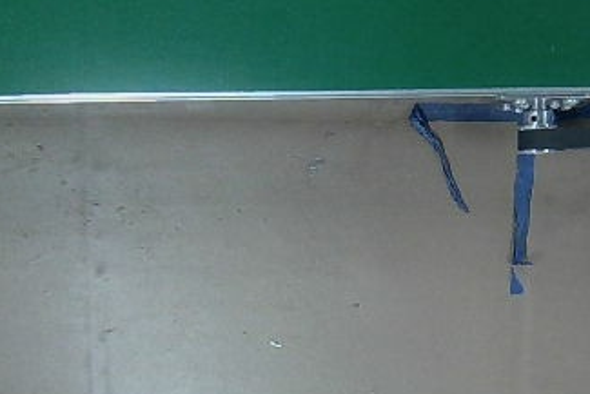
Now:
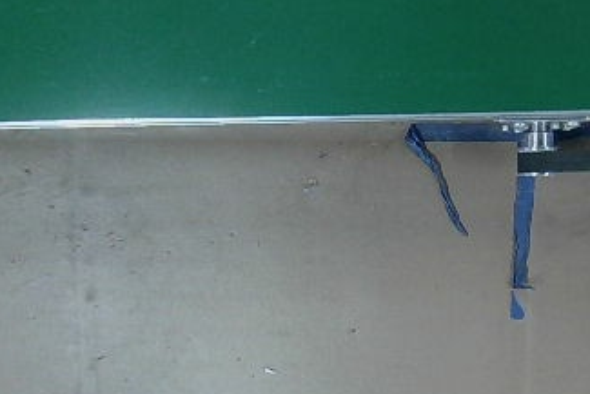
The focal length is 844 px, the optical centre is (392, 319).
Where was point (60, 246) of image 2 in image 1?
[72, 220]
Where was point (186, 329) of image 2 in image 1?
[193, 303]
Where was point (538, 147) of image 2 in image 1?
[538, 125]
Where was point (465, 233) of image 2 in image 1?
[466, 210]
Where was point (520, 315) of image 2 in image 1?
[519, 290]
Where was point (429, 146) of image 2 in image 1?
[432, 125]
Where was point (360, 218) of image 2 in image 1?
[364, 195]
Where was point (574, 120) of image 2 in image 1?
[573, 98]
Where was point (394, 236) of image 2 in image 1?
[398, 213]
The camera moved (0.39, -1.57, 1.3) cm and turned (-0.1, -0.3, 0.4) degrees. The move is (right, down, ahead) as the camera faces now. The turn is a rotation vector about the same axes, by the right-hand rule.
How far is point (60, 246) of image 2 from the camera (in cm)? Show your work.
In image 1: (72, 220)
Lens distortion: small
Corrected for the turn = (72, 220) rotated by (0.1, 0.3, -0.4) degrees = (76, 221)
Parallax in y = 221 - 246 = -25 px
Pixels from centre = 221 - 319 = -98 px
Depth = (focal length * move down - pixels from centre * move ahead) / parallax = (844 * (-1.57) - (-98) * 1.3) / (-25) = (-1325.08 - (-127.4)) / (-25) = -1197.68 / (-25) = 47.9 cm
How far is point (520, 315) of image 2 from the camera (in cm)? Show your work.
In image 1: (519, 290)
Lens distortion: small
Corrected for the turn = (519, 290) rotated by (0.1, 0.3, -0.4) degrees = (523, 288)
Parallax in y = 288 - 315 = -27 px
Pixels from centre = 288 - 319 = -31 px
Depth = (focal length * move down - pixels from centre * move ahead) / parallax = (844 * (-1.57) - (-31) * 1.3) / (-27) = (-1325.08 - (-40.3)) / (-27) = -1284.78 / (-27) = 47.6 cm
